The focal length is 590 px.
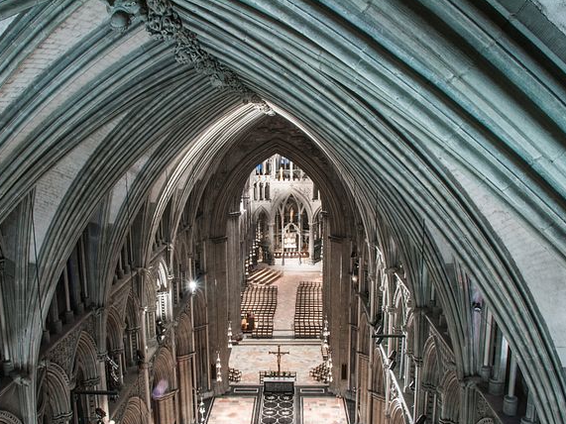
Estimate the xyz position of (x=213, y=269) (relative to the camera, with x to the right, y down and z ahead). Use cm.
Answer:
(-334, 279, 2818)

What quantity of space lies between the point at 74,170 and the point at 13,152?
2.92 m

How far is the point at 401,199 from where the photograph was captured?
10.9 metres

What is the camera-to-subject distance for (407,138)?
682 centimetres

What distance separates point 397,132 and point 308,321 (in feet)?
95.7

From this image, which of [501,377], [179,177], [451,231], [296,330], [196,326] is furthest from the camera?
[296,330]

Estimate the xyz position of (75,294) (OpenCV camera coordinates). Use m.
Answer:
(-5.27, 2.11, 14.85)

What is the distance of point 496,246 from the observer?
278 inches

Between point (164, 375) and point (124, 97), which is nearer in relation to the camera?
point (124, 97)

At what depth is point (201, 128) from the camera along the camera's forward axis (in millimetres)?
16320

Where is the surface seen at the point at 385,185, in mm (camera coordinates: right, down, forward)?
(1837, -472, 10590)

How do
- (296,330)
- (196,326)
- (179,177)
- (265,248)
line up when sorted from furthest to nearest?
(265,248)
(296,330)
(196,326)
(179,177)

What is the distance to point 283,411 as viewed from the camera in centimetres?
2577

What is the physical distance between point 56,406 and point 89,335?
80.8 inches

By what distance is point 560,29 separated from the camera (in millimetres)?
3337

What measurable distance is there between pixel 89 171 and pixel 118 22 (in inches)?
259

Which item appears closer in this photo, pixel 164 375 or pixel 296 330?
pixel 164 375

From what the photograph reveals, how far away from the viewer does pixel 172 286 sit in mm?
22623

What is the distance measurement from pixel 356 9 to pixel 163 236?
1788cm

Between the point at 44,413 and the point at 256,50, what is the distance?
1016 centimetres

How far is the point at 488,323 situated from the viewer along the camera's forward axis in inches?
406

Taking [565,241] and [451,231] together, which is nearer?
[565,241]

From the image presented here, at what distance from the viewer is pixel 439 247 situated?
456 inches
